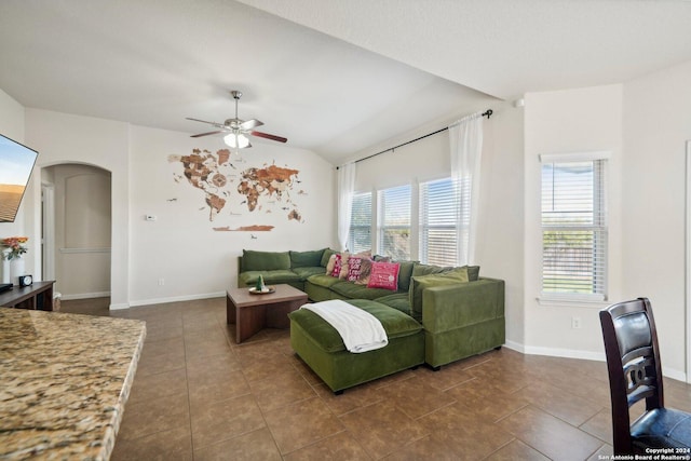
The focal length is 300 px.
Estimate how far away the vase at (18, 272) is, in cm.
337.7
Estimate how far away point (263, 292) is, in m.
3.69
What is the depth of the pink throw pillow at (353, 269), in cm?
450.0
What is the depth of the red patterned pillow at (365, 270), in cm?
437.9
